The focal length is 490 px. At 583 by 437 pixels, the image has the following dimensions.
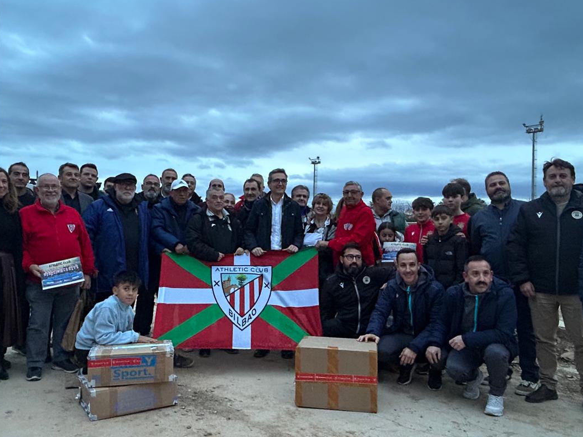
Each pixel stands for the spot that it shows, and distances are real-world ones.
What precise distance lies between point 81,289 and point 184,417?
2076 mm

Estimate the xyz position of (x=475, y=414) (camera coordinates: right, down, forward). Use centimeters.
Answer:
(163, 175, 435)

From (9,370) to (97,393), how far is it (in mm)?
1978

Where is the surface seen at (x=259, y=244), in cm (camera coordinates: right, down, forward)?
(-41, 33, 614)

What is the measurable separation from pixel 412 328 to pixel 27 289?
396 centimetres

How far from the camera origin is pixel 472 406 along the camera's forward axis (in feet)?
15.0

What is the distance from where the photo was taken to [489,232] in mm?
5257

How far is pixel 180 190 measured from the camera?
5.82 m

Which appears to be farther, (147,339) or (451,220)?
(451,220)

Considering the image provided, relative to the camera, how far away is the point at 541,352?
4825mm

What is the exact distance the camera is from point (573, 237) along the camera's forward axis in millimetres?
4653

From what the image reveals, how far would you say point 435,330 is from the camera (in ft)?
15.7

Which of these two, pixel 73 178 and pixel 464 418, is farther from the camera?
pixel 73 178

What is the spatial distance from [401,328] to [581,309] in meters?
1.65

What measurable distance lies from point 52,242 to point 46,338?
106cm

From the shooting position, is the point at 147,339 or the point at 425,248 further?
the point at 425,248

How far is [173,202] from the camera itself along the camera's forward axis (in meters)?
5.94

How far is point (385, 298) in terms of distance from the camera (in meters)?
5.09

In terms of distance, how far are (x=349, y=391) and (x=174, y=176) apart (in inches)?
183

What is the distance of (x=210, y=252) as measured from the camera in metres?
5.63

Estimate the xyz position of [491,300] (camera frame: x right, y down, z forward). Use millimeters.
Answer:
(1854, 766, 4581)
